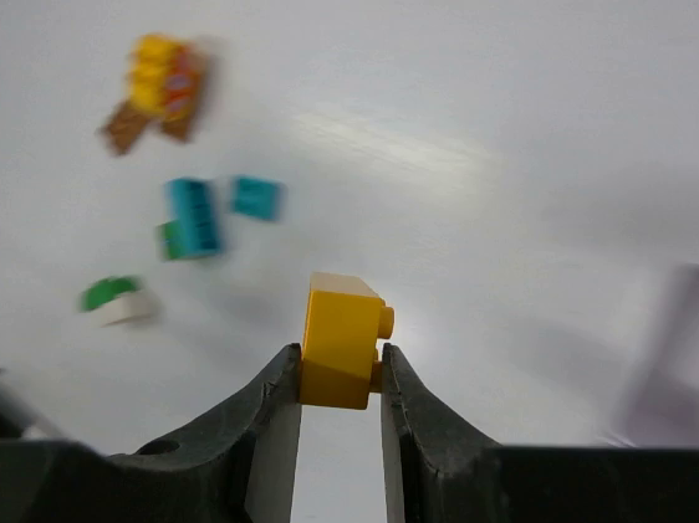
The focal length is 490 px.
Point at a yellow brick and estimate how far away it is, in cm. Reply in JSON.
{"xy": [340, 338], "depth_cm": 13.9}
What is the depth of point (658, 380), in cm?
29.2
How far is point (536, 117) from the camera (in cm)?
30.8
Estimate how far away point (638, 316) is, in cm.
29.4
